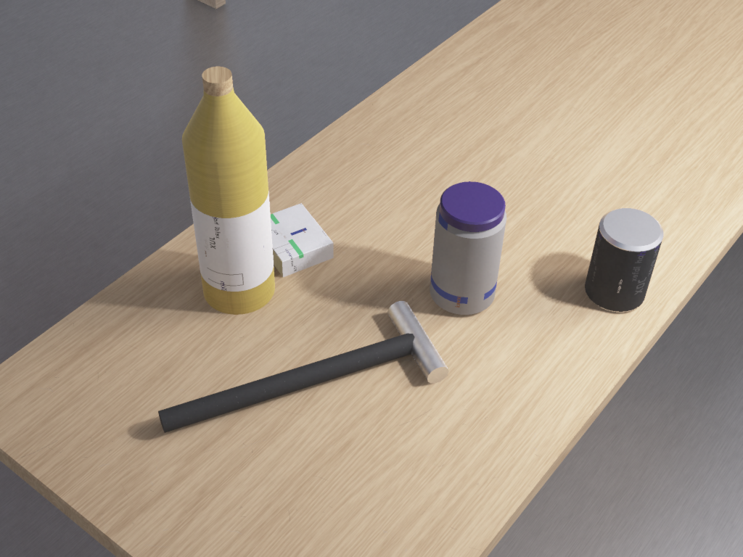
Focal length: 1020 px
From where the picture was taken, the can at [623, 259] is about 1.2 meters away.
In this photo, of pixel [184, 107] and the bottle at [229, 198], the one closer to the camera is the bottle at [229, 198].
The distance from the hammer at [318, 373] to pixel [297, 256] is 0.2 meters.
